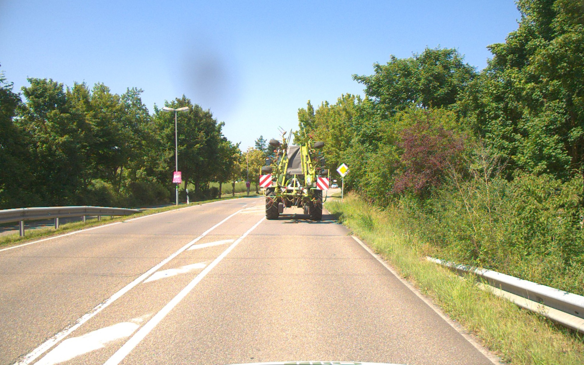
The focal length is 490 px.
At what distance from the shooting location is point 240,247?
11251 millimetres

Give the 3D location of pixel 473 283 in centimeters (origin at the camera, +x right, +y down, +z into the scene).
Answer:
(228, 128, 636)

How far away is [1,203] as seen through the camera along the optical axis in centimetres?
2230

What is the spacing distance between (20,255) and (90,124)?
21.6m

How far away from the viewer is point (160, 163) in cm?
4781

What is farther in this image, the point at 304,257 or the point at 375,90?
the point at 375,90

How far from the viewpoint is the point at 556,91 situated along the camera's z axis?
43.2 feet

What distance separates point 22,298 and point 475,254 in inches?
242

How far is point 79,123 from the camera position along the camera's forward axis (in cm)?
2893

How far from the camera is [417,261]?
831 cm

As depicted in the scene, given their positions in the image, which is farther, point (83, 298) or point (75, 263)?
point (75, 263)

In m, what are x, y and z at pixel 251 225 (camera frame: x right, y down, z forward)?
(-1.60, 1.53, 17.17)

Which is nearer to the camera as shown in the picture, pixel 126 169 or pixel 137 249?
pixel 137 249

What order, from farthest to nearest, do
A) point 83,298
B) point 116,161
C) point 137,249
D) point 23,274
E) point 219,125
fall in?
point 219,125 → point 116,161 → point 137,249 → point 23,274 → point 83,298

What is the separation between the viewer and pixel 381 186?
21.6 metres

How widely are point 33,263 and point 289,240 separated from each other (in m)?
5.86

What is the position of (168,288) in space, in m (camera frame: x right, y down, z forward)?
(-1.83, 1.49, 7.02)

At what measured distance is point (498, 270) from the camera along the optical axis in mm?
6228

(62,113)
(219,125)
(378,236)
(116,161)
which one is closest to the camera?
(378,236)

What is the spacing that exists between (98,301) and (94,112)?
31.0 meters

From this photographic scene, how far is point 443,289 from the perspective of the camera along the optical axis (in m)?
6.41

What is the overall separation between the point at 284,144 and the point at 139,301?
487 inches

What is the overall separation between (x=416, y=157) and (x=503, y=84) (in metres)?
3.64
